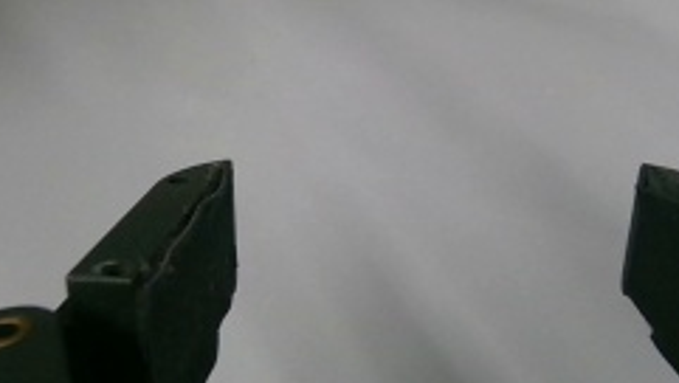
1. From this vantage point, how far off is point (370,283)?
0.171 m.
2. distance from camera to point (181,373)?
0.078 m.
3. Point (516,359) and point (283,63): which is further from the camera?
Point (283,63).
4. If I'm looking through this camera, how far away is point (162,116)?
0.209 m.
5. How far are point (283,63) and point (516,359) from each other?
0.123 m.
